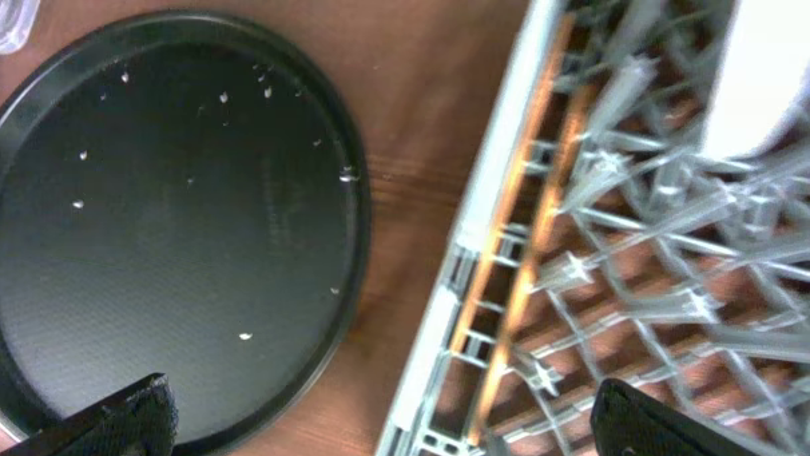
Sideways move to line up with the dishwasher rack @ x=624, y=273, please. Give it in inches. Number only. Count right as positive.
6
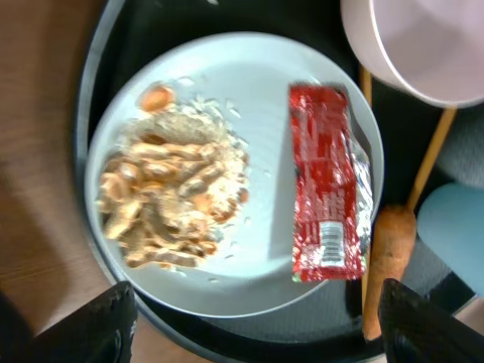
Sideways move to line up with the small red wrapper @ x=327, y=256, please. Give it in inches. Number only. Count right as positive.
2
